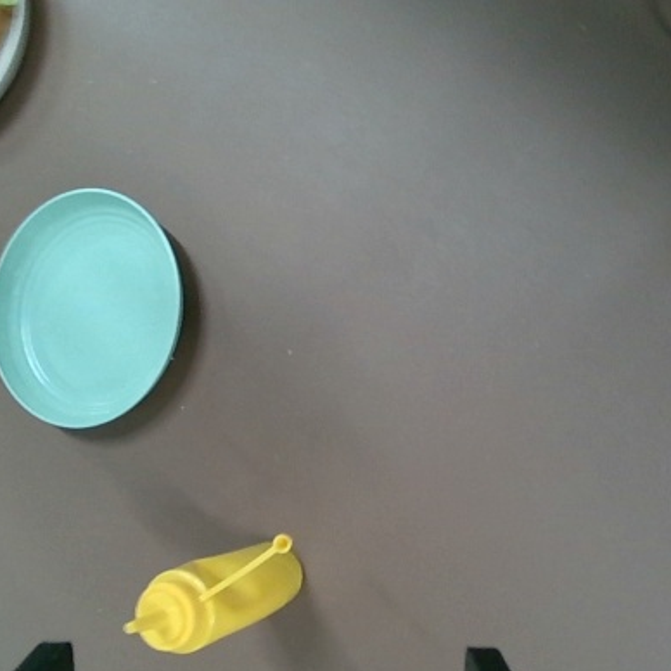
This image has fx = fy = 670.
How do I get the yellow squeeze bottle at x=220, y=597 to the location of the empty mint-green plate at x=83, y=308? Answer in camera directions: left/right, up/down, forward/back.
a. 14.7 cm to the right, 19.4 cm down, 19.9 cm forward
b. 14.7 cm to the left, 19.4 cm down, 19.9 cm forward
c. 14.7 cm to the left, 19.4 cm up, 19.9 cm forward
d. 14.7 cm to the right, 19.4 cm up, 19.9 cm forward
c
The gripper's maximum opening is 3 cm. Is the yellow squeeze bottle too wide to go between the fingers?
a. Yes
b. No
a
